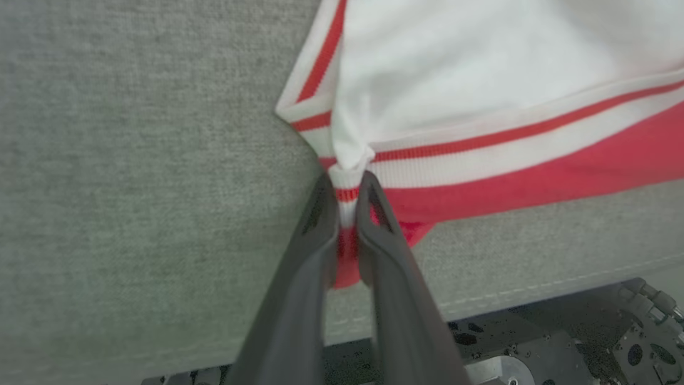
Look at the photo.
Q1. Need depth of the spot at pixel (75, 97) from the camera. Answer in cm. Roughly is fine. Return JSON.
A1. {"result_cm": 7}

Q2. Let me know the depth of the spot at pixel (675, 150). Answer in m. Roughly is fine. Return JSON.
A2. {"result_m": 0.13}

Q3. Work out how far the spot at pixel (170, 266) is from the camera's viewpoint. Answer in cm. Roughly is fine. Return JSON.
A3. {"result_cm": 9}

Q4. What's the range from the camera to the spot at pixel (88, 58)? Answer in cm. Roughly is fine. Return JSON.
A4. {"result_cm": 7}

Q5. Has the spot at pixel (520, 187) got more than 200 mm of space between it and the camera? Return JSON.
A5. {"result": false}

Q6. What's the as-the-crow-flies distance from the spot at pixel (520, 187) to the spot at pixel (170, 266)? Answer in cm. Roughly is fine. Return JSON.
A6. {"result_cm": 11}

